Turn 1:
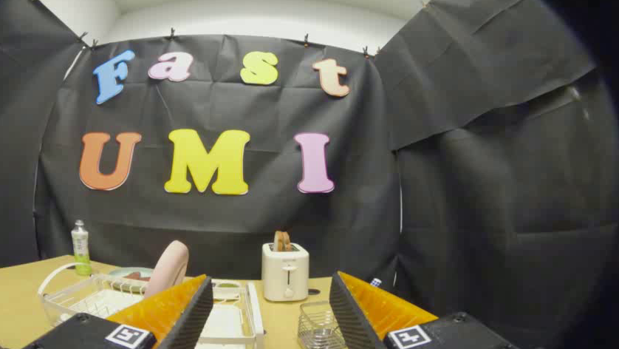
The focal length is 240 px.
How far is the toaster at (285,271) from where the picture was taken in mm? 570
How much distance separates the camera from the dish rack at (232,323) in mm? 391
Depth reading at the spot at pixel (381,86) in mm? 1303
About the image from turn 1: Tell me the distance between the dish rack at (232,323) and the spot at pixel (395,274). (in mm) 908
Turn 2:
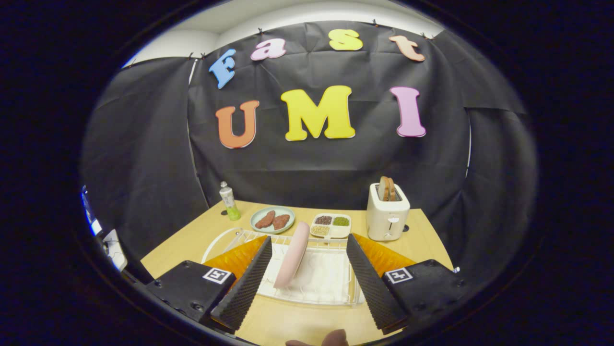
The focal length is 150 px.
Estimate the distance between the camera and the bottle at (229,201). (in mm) 604
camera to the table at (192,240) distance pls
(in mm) 467
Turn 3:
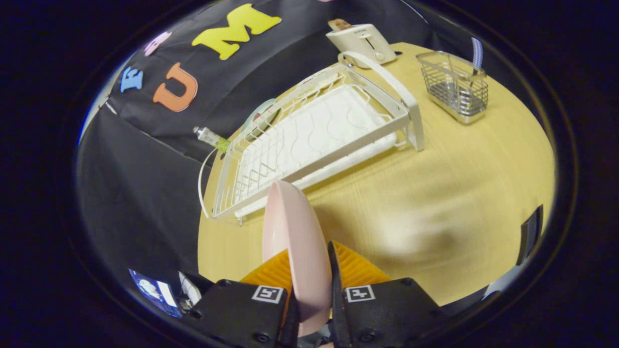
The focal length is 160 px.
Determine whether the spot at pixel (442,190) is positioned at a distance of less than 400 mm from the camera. Yes.
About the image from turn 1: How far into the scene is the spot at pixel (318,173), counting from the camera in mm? 1067
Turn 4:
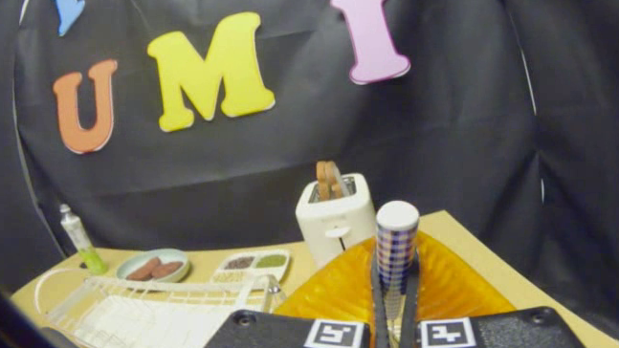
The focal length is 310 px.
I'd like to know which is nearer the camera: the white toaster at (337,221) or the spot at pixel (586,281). white toaster at (337,221)
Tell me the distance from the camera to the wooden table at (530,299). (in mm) 301
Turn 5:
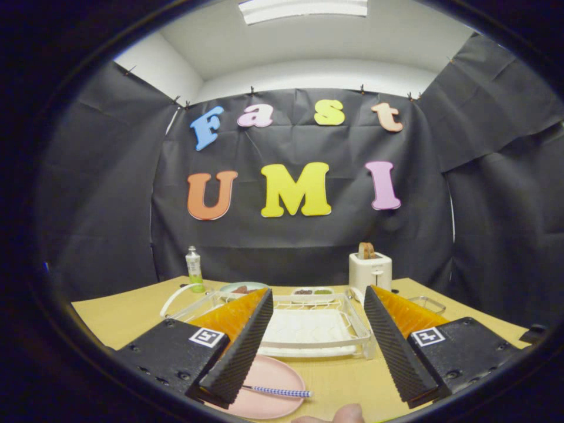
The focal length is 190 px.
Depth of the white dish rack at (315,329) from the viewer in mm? 366
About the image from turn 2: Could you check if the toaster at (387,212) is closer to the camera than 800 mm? Yes.
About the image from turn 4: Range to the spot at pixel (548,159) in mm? 708
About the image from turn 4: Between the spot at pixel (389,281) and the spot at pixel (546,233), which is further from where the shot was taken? spot at pixel (546,233)
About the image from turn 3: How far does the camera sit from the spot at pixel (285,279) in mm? 80
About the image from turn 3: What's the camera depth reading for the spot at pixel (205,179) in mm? 929
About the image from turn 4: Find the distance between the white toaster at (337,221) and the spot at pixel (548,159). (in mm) 698
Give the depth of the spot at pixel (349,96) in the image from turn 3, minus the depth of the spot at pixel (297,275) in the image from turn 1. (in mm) -242
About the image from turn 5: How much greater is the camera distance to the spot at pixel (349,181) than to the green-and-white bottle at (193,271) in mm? 308
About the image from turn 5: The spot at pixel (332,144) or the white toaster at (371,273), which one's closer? white toaster at (371,273)
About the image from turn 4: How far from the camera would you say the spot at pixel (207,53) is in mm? 774
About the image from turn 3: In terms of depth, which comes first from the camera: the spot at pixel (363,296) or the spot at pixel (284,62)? spot at pixel (363,296)
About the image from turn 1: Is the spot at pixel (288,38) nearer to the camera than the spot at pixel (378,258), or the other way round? spot at pixel (378,258)
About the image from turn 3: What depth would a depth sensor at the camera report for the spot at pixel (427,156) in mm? 183
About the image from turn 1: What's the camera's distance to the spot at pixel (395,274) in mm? 1038
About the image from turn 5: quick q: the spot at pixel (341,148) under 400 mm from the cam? No.
